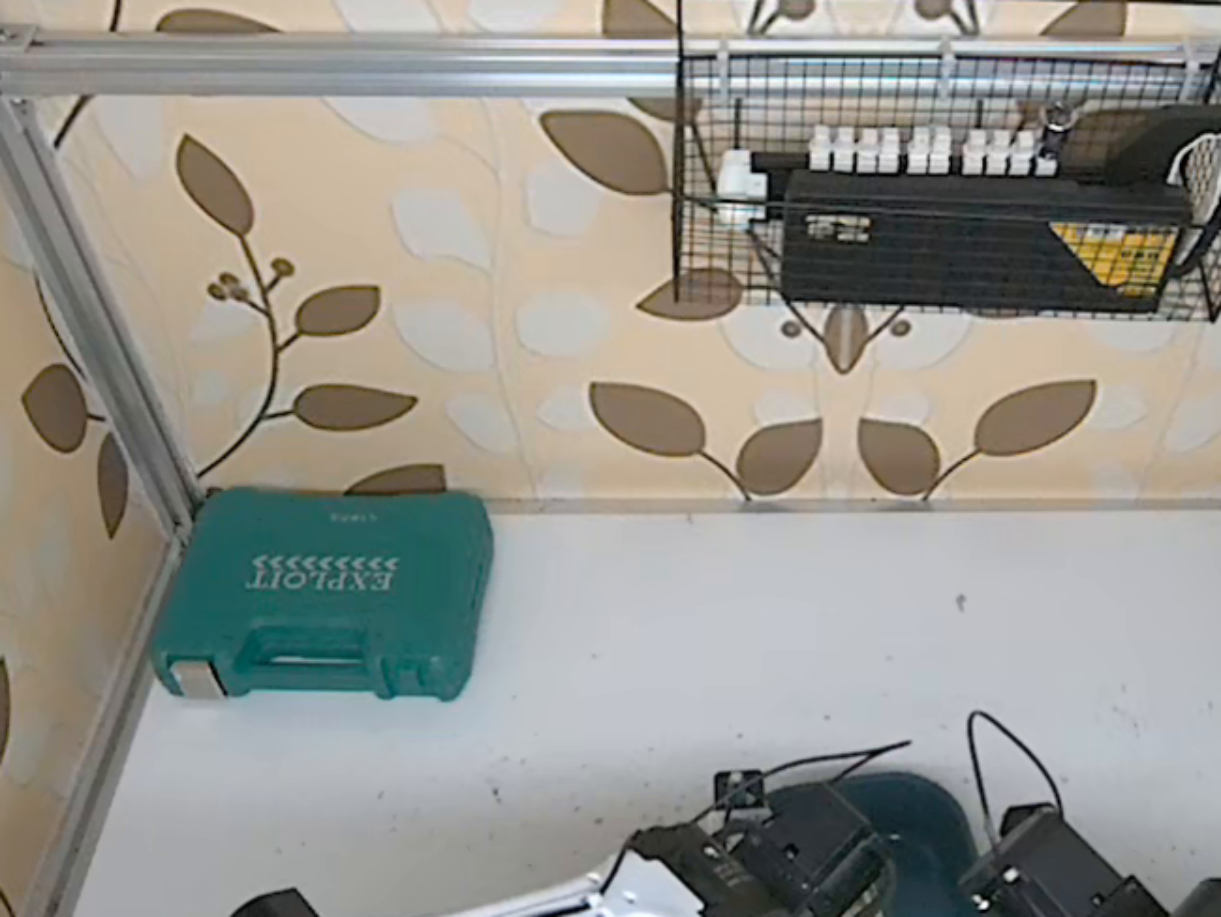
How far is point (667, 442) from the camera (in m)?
1.207
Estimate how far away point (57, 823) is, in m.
1.083
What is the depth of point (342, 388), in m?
1.166
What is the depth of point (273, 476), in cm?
124.0
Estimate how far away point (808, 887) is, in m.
0.699
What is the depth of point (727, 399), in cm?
117.0
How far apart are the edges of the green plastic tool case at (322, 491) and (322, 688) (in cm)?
17.6
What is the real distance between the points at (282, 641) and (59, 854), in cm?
23.4
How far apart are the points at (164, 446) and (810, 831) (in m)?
0.775
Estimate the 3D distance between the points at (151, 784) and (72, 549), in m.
0.193
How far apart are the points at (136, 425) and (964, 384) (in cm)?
69.7
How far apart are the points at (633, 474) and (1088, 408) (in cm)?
39.9
